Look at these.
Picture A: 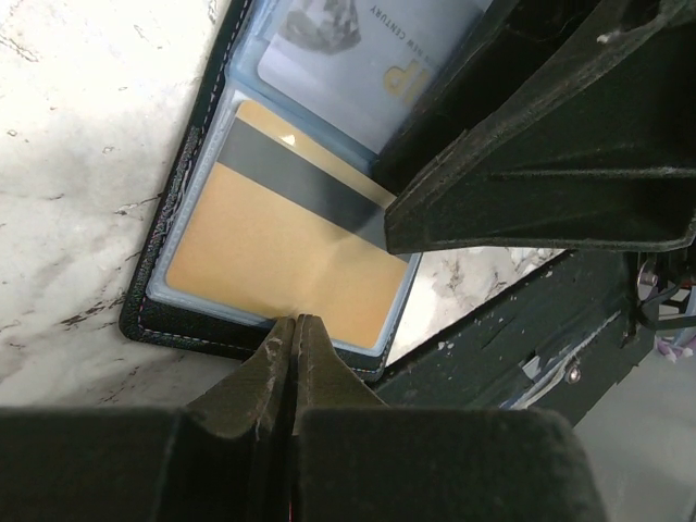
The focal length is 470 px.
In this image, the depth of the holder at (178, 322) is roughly 128 mm.
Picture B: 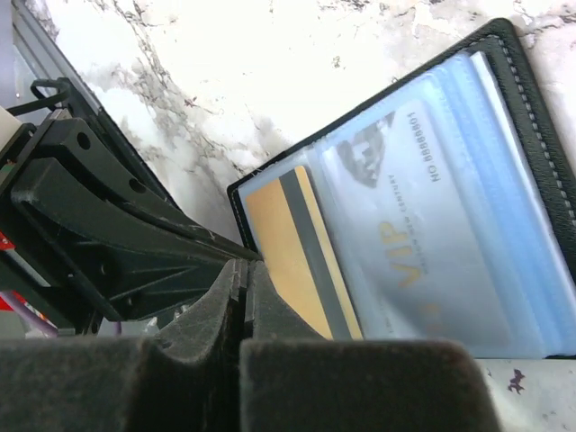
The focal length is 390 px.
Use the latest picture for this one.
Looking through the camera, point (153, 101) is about 278 mm away.
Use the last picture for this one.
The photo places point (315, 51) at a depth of 171 mm.
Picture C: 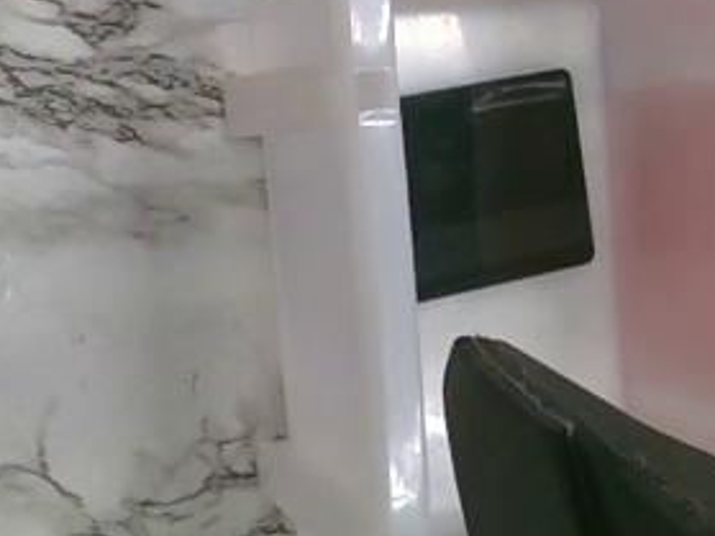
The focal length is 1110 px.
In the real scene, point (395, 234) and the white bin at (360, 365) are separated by 26 mm, point to point.
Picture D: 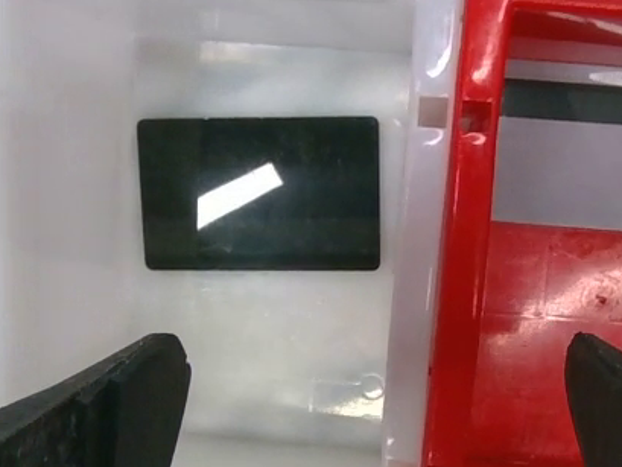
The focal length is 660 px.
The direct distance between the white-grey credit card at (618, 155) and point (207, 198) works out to 144 mm.
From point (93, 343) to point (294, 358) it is 69 mm.
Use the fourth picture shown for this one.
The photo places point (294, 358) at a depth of 245 mm.
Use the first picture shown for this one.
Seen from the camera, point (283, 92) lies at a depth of 134 mm.
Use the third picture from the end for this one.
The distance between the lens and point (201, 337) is 76 mm.
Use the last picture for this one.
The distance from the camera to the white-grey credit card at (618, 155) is 215 mm.
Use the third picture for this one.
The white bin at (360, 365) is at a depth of 217 mm.
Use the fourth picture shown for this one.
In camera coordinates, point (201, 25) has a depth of 223 mm.
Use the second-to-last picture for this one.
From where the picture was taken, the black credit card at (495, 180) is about 303 mm away.
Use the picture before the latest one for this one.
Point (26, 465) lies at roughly 262 mm from the camera.
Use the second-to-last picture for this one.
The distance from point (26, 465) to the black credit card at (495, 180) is 142 mm.
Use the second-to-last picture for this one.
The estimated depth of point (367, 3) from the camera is 204 mm.
